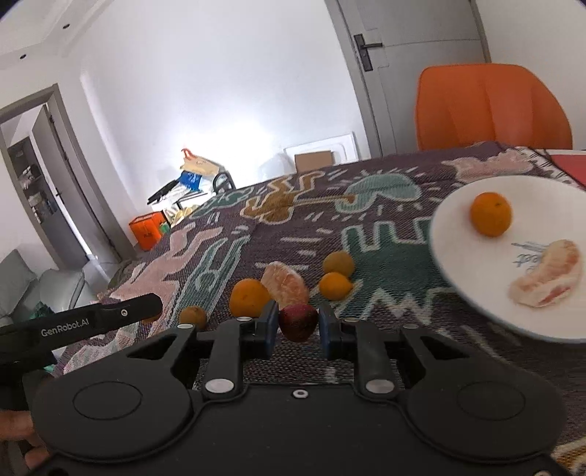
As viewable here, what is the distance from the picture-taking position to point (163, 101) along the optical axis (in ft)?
5.550

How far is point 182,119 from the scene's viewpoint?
175.7 cm

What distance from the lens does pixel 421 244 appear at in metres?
0.245

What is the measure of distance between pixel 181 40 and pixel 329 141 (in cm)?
130.0

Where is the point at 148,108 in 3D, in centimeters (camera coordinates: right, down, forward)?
(-121.4, -105.8, 174.6)

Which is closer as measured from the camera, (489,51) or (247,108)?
(489,51)

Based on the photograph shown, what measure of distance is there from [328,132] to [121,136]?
1819mm

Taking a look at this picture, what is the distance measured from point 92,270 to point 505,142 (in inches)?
150.45

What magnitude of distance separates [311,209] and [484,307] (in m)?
0.277

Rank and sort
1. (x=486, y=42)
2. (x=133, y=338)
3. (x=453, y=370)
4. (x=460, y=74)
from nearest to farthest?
1. (x=453, y=370)
2. (x=133, y=338)
3. (x=460, y=74)
4. (x=486, y=42)

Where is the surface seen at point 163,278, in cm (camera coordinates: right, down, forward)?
(-19.2, 5.2, 34.7)

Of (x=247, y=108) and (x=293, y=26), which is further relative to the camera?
(x=247, y=108)

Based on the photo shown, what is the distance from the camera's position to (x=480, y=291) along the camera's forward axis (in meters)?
0.160

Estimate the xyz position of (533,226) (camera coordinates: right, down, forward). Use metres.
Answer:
(0.228, -0.015, 0.195)

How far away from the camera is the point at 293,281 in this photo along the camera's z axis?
23.6cm

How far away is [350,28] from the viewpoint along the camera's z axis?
1.189 metres

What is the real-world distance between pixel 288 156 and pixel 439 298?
169.0cm

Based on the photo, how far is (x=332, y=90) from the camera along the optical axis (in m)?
1.453

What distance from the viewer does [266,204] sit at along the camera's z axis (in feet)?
1.428

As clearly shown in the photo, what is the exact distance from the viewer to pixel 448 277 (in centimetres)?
15.5

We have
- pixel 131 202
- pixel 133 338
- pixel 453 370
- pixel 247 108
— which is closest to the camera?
pixel 453 370

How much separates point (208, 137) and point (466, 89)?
1.719 meters

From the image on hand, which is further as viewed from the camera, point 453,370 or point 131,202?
point 131,202
